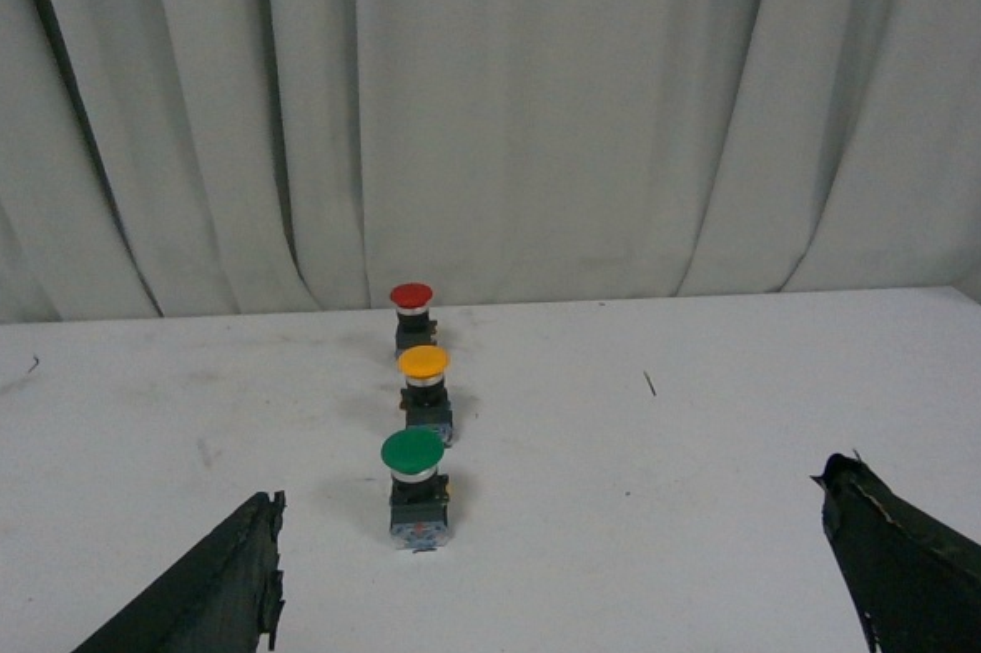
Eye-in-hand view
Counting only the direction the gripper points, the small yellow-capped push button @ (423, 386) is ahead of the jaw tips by 32.9 cm.
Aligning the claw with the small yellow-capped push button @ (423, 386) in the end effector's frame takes 4.5 cm to the left and 19.8 cm down.
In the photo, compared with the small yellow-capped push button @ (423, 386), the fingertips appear lower.
